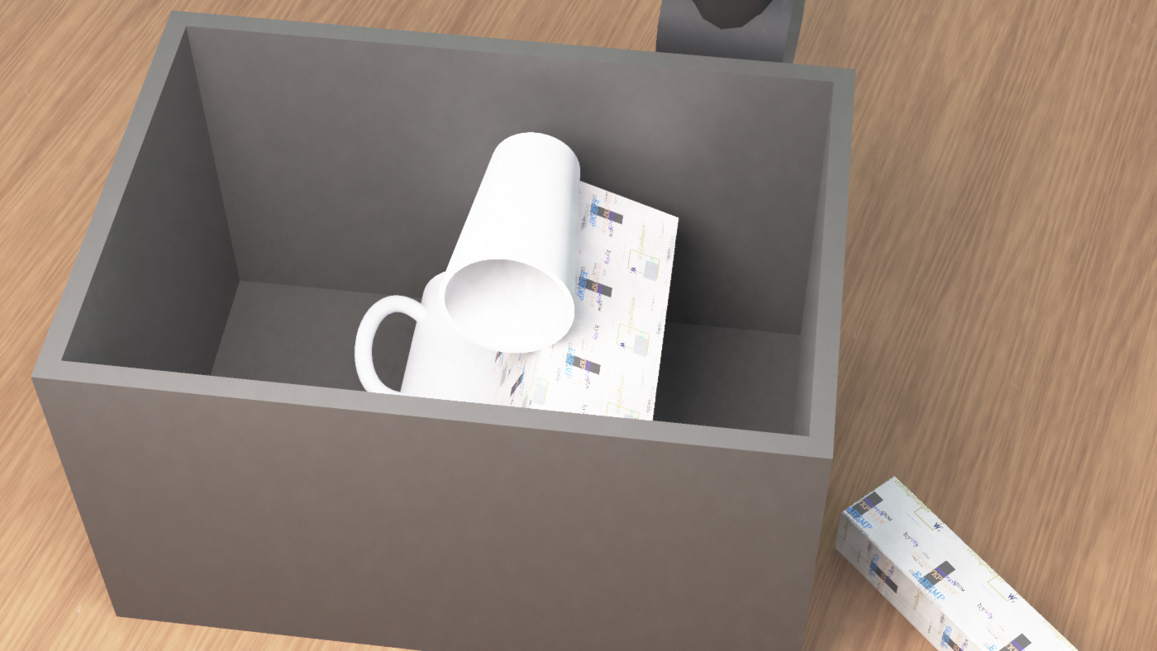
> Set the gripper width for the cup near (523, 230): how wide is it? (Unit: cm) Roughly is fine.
6 centimeters
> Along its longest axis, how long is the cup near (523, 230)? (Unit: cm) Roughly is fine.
12 centimeters
